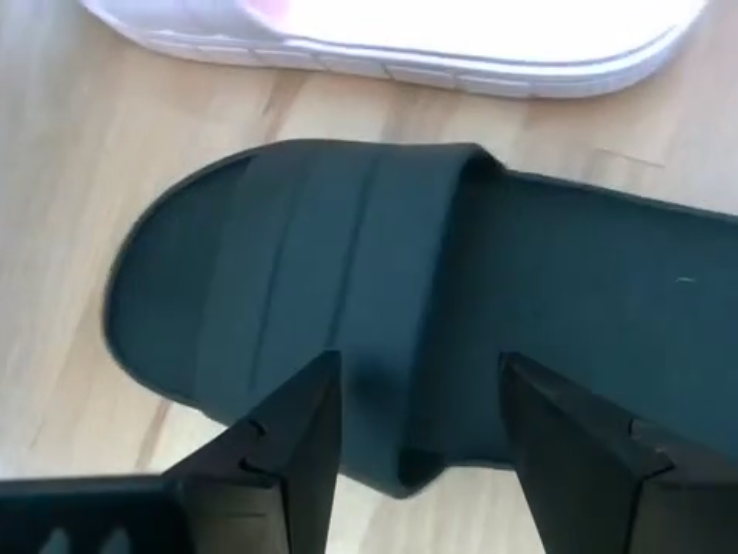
Compute the depth difference, the surface at (677,22) minus the surface at (337,400). (in m) Answer in a sentence.

With the surface at (337,400) set to zero depth, the surface at (677,22) sits at 0.041 m.

The surface at (475,80) to the strap @ (294,263), how far, in m? Answer in a sentence.

The vector from the surface at (475,80) to the strap @ (294,263) has a length of 0.087 m.

Depth of the strap @ (294,263) from the viewer, in m? Answer in a sentence.

The strap @ (294,263) sits 0.134 m from the camera.

